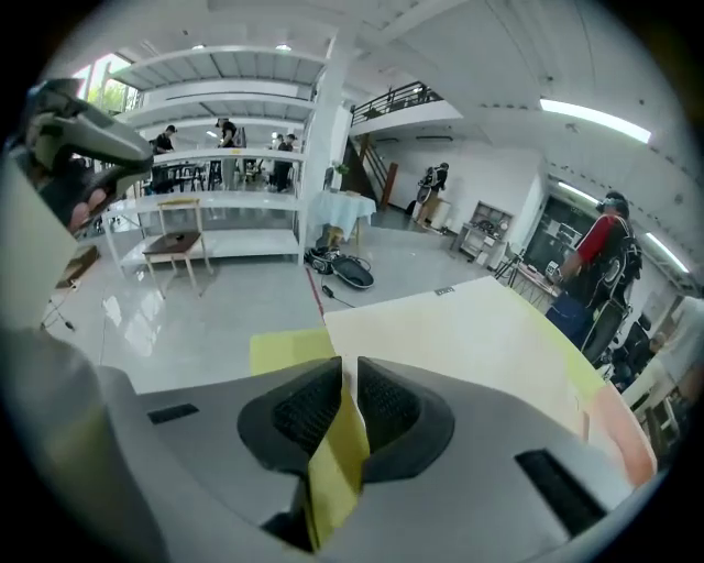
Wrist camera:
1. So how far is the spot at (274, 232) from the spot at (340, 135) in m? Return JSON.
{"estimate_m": 3.02}
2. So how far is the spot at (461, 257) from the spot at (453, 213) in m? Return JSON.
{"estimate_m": 1.26}
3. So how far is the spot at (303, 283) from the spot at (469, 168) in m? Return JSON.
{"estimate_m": 4.63}
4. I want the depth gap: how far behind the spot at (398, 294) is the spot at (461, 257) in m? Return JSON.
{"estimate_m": 1.72}
